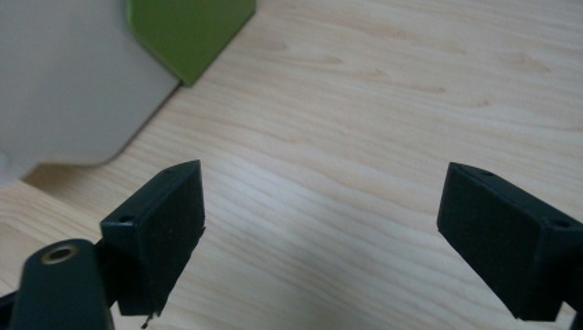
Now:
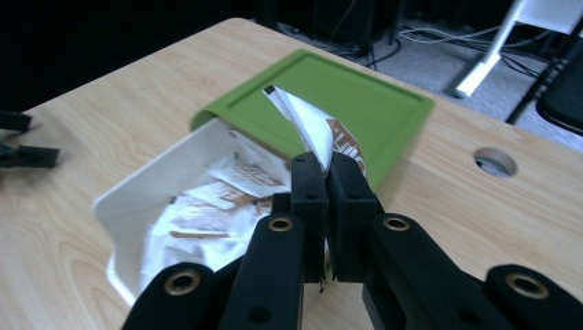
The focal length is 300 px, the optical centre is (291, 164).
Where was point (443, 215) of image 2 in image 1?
[311, 18]
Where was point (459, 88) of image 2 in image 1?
out of view
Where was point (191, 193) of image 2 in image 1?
out of view
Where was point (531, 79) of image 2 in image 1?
out of view
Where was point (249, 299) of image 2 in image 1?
on the gripper
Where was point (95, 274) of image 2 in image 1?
out of view
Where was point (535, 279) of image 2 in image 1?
on the gripper
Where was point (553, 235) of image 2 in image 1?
[419, 17]
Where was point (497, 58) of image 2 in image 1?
out of view
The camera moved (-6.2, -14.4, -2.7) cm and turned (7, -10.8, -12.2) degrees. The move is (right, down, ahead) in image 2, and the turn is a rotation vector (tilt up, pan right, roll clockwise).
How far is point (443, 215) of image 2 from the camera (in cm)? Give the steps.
In image 1: (311, 18)
Lens distortion: small
Corrected for the turn = (311, 18) rotated by (-7, 10.8, 12.2) degrees = (393, 69)
Parallax in y = 69 − 215 = -146 px
Pixels from centre = 69 − 164 = -95 px
Depth = (focal length × move down − pixels from centre × move ahead) / parallax = (300 × (-14.4) − (-95) × (-2.7)) / (-146) = (-4320 − 256.5) / (-146) = -4576.5 / (-146) = 31.3 cm
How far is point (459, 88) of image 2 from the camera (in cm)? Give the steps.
In image 1: out of view, so can't triangulate
Depth by eye ≈ 141.4 cm
